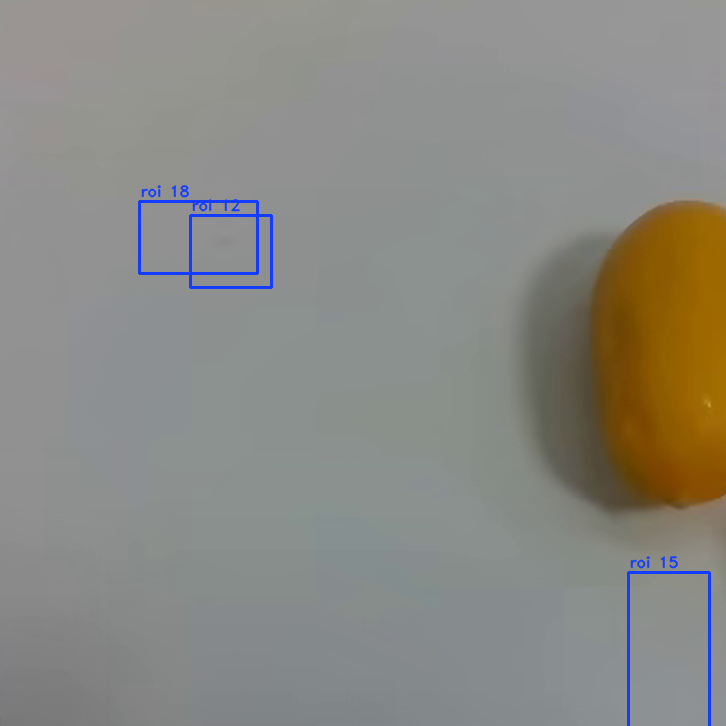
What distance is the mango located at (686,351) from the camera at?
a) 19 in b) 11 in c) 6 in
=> b
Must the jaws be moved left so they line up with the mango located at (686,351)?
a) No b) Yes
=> a
